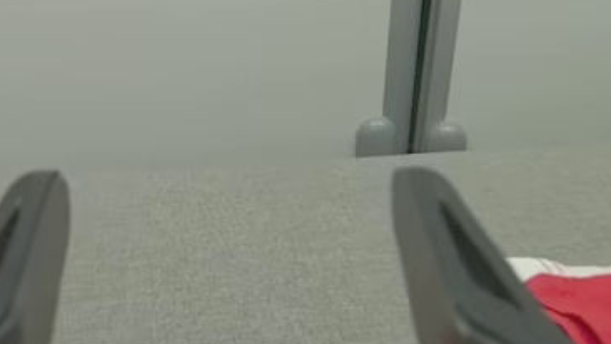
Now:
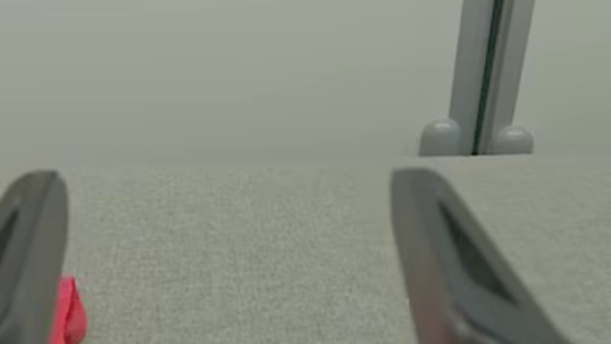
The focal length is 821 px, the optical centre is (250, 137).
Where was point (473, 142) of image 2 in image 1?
[407, 140]
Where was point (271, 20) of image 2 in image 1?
[200, 23]
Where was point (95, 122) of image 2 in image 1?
[24, 132]
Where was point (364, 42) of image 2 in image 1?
[295, 42]
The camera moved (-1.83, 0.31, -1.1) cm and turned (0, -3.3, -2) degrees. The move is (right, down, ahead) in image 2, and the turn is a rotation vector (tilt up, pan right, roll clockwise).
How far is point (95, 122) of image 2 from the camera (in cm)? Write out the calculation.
Match in image 1: (24, 132)
Lens distortion: small
Without the rotation = (24, 132) rotated by (0, 3.3, 2) degrees = (74, 125)
Parallax in x = 74 − 95 = -21 px
Pixels from centre = 74 − 250 = -176 px
Depth = (focal length × move right − pixels from centre × move ahead) ÷ parallax = (821 × (-1.83) − (-176) × (-1.1)) ÷ (-21) = (-1502.43 − 193.6) ÷ (-21) = -1696.03 ÷ (-21) = 80.8 cm
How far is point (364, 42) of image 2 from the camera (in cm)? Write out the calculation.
Match in image 1: (295, 42)
Lens distortion: small
Without the rotation = (295, 42) rotated by (0, 3.3, 2) degrees = (346, 44)
Parallax in x = 346 − 364 = -18 px
Pixels from centre = 346 − 250 = 96 px
Depth = (focal length × move right − pixels from centre × move ahead) ÷ parallax = (821 × (-1.83) − 96 × (-1.1)) ÷ (-18) = (-1502.43 − (-105.6)) ÷ (-18) = -1396.83 ÷ (-18) = 77.6 cm
